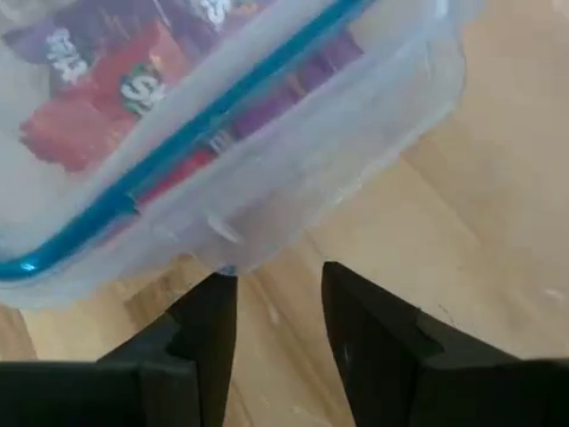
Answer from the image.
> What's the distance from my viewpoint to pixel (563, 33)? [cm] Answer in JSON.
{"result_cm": 16.2}
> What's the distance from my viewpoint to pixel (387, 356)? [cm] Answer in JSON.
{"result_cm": 7.0}
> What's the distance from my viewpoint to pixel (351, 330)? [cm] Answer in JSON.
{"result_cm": 8.5}
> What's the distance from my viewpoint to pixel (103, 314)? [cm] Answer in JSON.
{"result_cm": 15.5}
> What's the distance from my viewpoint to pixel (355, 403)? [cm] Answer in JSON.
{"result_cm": 8.5}
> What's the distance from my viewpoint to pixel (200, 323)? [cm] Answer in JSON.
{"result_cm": 6.8}
